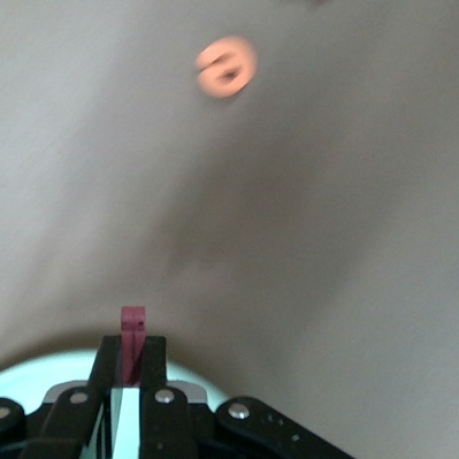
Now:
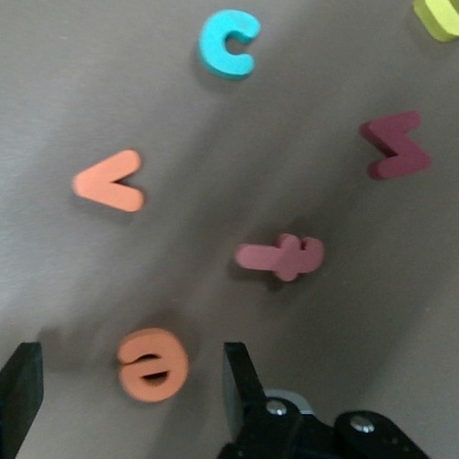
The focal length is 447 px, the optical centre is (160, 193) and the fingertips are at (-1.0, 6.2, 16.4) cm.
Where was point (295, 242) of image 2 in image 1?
out of view
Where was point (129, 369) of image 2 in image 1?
[205, 73]
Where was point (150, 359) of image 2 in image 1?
[224, 59]
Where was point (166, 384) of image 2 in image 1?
[239, 77]
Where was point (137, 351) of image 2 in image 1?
[213, 53]
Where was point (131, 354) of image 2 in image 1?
[207, 60]
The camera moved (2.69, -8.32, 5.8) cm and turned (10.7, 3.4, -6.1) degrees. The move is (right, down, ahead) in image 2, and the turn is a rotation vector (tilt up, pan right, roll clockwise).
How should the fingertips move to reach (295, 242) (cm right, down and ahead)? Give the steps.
Match in image 1: out of view, so can't triangulate
Depth ≈ 17.1 cm
Right of the camera = (x - centre x) · depth / focal length = (295 - 160) · 17.1 / 447 = 5.2 cm
Down from the camera = (y - centre y) · depth / focal length = (242 - 193) · 17.1 / 447 = 1.9 cm
Offset = (right, down, depth) - fingertips = (5.2, 1.9, 17.1) - (-1.0, 6.2, 16.4) = (6.2, -4.3, 0.7) cm
Between the fingers? no
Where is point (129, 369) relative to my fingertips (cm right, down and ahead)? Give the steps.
Match in image 1: (205, 73)
Lens distortion: small
With the camera's turn undone = (205, 73) rotated by (-10.7, -3.4, 6.1) degrees = (185, 163)
Shift in y = 163 - 369 = -206 px
Pixels from centre = 163 - 193 = -30 px
Depth = (focal length · move down - pixels from centre · move ahead) / shift = (447 · (-8.32) - (-30) · 5.8) / (-206) = (-3719.04 - (-174)) / (-206) = -3545.04 / (-206) = 17.2 cm
Right of the camera = (x - centre x) · depth / focal length = (129 - 160) · 17.2 / 447 = -1.2 cm
Down from the camera = (y - centre y) · depth / focal length = (369 - 193) · 17.2 / 447 = 6.8 cm
Offset = (right, down, depth) - fingertips = (-1.2, 6.8, 17.2) - (-1.0, 6.2, 16.4) = (-0.2, 0.6, 0.8) cm
Between the fingers? maybe
